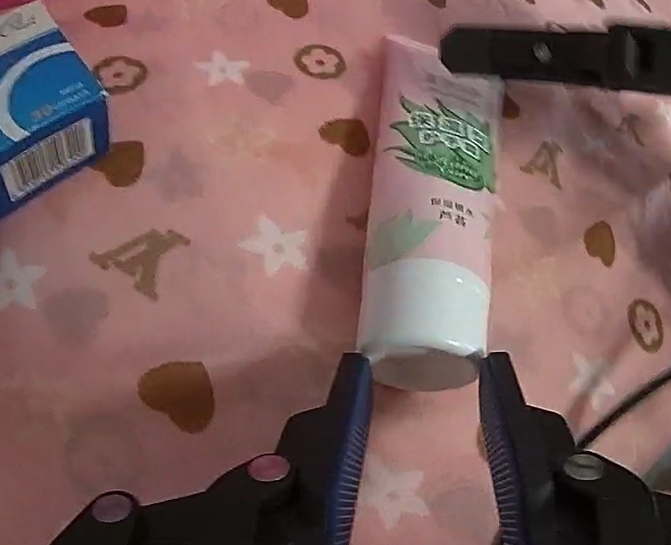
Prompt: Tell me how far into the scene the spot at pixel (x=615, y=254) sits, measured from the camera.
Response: Relative to the camera, the spot at pixel (x=615, y=254) sits at a depth of 18.2 cm.

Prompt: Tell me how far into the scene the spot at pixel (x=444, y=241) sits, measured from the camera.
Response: Relative to the camera, the spot at pixel (x=444, y=241) sits at a depth of 13.2 cm.

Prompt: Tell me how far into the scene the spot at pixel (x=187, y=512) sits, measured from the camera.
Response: Relative to the camera, the spot at pixel (x=187, y=512) sits at a depth of 7.7 cm.

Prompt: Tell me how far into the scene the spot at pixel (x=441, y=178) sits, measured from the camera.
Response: Relative to the camera, the spot at pixel (x=441, y=178) sits at a depth of 14.4 cm.

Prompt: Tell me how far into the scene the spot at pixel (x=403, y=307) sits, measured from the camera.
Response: Relative to the camera, the spot at pixel (x=403, y=307) sits at a depth of 12.3 cm.

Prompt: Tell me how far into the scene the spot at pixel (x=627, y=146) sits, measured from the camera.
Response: Relative to the camera, the spot at pixel (x=627, y=146) sits at a depth of 21.7 cm.

